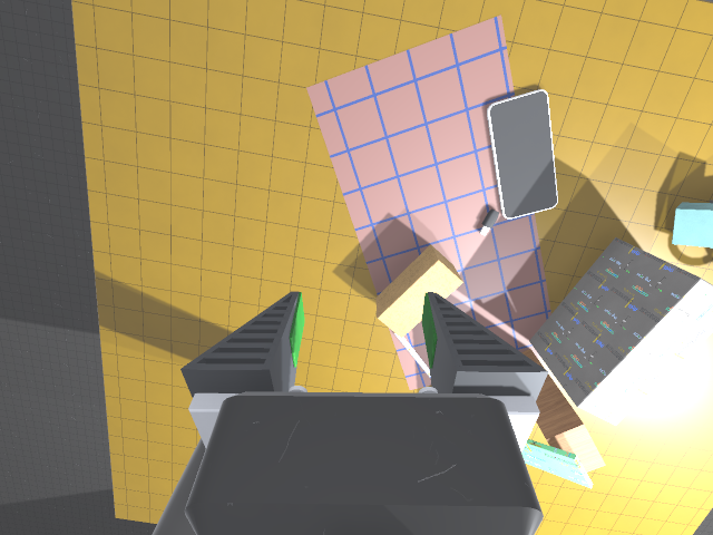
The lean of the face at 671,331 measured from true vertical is 90 degrees.
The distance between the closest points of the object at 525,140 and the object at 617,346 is 99 millimeters.
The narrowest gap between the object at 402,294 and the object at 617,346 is 165 millimeters.
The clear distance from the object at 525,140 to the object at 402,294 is 91 millimeters.
